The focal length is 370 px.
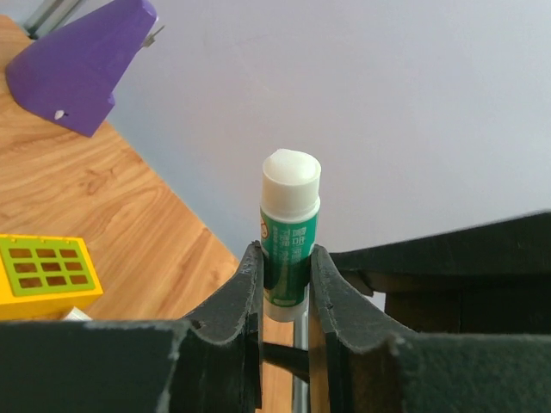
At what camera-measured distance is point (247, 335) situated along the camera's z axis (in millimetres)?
73

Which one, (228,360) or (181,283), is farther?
(181,283)

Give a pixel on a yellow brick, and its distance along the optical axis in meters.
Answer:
[27,275], 0.310 meters

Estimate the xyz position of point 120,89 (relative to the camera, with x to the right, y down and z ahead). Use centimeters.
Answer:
(-28.3, -21.6, 69.6)

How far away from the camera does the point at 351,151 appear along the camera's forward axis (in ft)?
2.35

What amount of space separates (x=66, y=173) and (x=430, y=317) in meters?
0.47

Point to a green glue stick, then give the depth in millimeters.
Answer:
(290, 245), 122 millimeters

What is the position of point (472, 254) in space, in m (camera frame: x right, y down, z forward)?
(0.073, 0.018, 0.135)

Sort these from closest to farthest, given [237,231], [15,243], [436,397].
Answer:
[436,397]
[15,243]
[237,231]

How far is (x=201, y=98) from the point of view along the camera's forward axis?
2.279 ft

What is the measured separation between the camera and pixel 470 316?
0.14 meters

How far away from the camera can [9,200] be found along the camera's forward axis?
38.3cm

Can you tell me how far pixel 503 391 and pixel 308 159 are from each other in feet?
0.29

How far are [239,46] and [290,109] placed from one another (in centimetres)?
14.0

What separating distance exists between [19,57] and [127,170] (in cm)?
19.7

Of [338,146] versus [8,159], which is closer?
[8,159]

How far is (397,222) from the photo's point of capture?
0.76m

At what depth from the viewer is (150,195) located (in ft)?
1.98

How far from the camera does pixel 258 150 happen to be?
0.72 m
